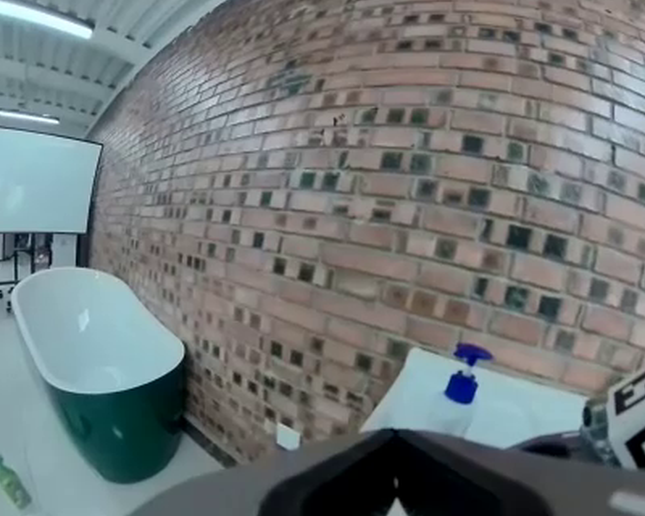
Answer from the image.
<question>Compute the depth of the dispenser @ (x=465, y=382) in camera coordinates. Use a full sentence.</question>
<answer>The depth of the dispenser @ (x=465, y=382) is 17.4 centimeters.</answer>
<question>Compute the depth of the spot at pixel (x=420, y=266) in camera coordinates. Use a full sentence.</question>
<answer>The depth of the spot at pixel (x=420, y=266) is 48.7 centimeters.</answer>
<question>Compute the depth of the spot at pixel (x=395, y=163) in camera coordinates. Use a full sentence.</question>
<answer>The depth of the spot at pixel (x=395, y=163) is 53.5 centimeters.</answer>
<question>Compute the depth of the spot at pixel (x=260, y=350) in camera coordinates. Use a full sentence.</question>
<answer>The depth of the spot at pixel (x=260, y=350) is 71.2 centimeters.</answer>
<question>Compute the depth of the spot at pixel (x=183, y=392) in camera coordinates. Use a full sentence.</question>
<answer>The depth of the spot at pixel (x=183, y=392) is 89.7 centimeters.</answer>
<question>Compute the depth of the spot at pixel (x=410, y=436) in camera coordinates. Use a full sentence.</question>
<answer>The depth of the spot at pixel (x=410, y=436) is 7.6 centimeters.</answer>
